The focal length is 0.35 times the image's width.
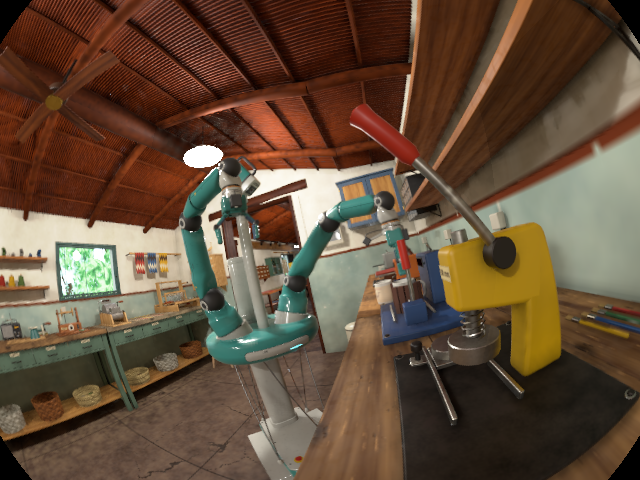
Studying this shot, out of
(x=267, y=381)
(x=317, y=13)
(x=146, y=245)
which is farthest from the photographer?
(x=146, y=245)

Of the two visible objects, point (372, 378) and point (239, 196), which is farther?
point (239, 196)

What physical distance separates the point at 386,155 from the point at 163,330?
3.29m

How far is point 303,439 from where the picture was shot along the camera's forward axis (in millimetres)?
850

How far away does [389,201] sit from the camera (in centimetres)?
68.9

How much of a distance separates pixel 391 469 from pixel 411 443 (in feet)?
0.12

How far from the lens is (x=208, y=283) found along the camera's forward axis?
0.80 meters

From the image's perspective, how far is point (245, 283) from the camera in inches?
43.24

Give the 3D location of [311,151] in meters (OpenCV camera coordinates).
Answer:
(-0.081, -0.844, 2.044)

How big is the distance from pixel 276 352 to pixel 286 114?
5.158 ft

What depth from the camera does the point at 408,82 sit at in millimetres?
1130

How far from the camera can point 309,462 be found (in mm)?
175

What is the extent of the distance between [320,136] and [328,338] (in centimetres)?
225.2

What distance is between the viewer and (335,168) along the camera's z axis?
2.67m

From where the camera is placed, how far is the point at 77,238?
1558 millimetres

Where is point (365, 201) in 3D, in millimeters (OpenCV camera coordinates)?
(154, -130, 746)

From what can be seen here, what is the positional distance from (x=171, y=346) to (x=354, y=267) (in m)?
2.91

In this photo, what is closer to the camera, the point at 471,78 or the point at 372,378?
the point at 372,378

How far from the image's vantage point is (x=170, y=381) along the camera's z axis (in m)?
2.03

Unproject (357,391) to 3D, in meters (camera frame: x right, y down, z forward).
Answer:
(0.065, 0.263, 0.328)

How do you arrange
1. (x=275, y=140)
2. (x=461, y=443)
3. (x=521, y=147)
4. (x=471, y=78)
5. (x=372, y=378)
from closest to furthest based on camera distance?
(x=461, y=443)
(x=372, y=378)
(x=521, y=147)
(x=471, y=78)
(x=275, y=140)

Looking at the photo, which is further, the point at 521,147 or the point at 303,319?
the point at 303,319

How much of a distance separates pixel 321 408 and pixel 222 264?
7.525 ft
